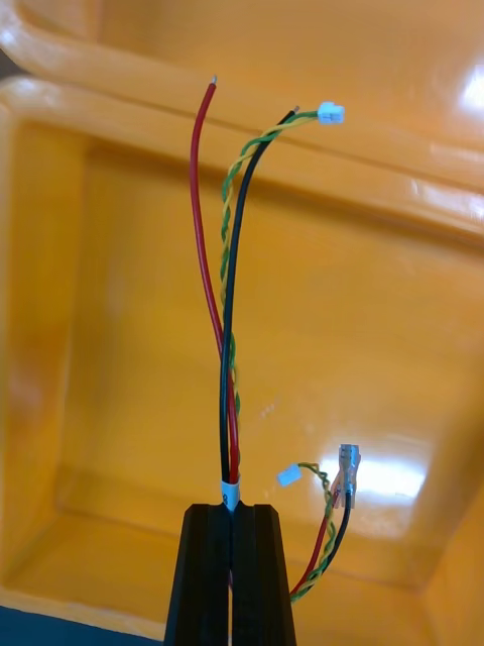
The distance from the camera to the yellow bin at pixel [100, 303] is 25 cm.
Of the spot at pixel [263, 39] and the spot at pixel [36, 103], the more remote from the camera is the spot at pixel [263, 39].
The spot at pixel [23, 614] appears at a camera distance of 27 cm.
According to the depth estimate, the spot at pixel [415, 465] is 28 cm from the camera.
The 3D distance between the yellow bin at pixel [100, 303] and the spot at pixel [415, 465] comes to 24 cm.
